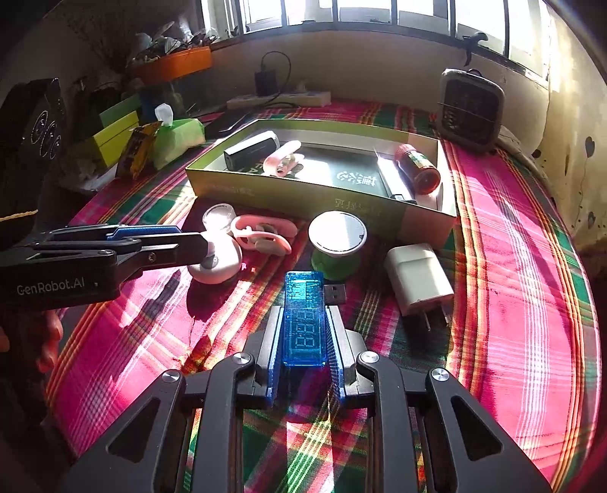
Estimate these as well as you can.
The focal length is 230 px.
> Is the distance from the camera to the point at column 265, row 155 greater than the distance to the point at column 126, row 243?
yes
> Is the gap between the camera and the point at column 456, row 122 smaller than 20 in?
yes
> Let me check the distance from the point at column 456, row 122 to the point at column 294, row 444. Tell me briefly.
That's roughly 17.6 in.
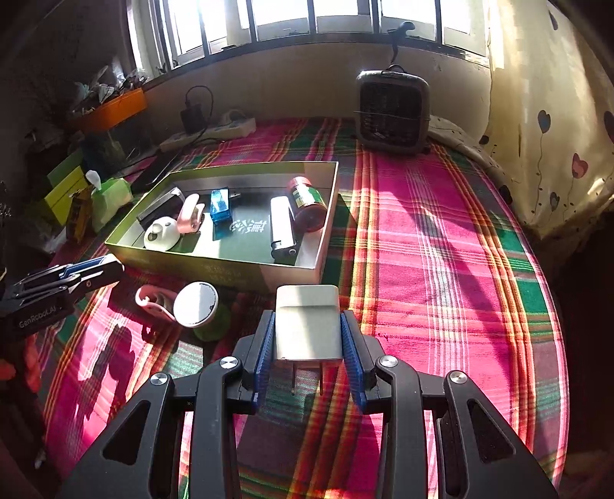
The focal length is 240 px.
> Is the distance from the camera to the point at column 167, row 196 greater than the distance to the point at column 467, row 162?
no
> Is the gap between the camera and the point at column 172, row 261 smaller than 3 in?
no
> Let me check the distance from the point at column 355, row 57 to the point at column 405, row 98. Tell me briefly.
That's roughly 8.9 in.
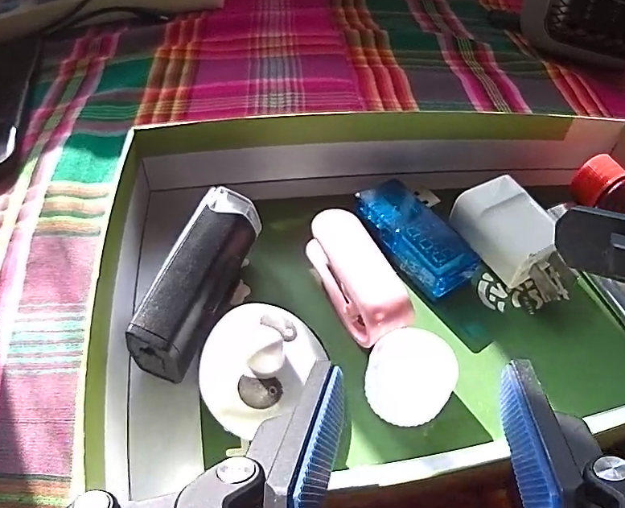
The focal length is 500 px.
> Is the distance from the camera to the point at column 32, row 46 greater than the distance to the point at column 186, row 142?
yes
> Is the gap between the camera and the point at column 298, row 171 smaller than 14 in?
yes
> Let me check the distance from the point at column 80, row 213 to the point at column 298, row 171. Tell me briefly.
That's roughly 4.0 in.
